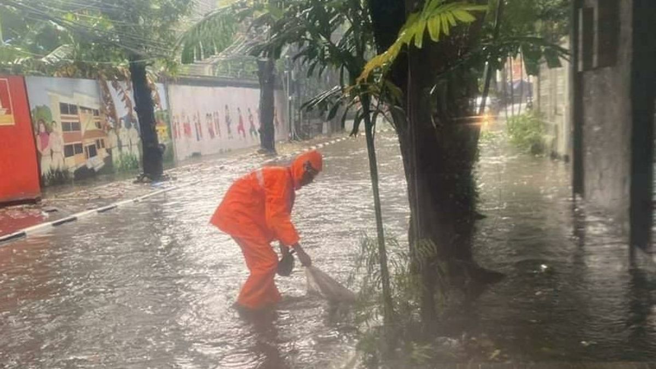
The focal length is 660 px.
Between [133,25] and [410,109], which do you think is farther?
[133,25]

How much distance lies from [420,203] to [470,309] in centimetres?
110

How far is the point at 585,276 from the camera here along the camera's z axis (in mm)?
5598

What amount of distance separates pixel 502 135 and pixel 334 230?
254cm

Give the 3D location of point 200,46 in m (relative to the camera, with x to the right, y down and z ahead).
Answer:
(-1.03, -1.12, 5.35)

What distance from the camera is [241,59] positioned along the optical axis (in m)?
22.9

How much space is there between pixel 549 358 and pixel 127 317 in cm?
345

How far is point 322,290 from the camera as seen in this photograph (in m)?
5.33

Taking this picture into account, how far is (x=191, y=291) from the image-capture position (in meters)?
6.30

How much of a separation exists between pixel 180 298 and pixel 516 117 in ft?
14.6

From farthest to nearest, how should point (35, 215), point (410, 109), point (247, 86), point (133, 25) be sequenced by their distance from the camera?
point (247, 86) > point (133, 25) > point (35, 215) > point (410, 109)

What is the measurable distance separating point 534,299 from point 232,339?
2.31 metres

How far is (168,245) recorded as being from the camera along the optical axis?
8.68 meters

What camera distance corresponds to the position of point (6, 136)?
1310 centimetres

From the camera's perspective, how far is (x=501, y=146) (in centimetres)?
869

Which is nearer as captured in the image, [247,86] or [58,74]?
[58,74]

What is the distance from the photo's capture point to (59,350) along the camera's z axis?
16.1ft

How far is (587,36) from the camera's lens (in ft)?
22.4

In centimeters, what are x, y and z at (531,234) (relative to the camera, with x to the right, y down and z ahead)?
(225, 55, 730)

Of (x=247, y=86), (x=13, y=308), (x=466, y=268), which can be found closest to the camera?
(x=466, y=268)

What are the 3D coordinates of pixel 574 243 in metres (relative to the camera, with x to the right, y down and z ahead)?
(2.53, 0.61, 6.77)

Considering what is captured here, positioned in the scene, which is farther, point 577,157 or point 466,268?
point 577,157

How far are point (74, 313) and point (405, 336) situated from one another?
127 inches
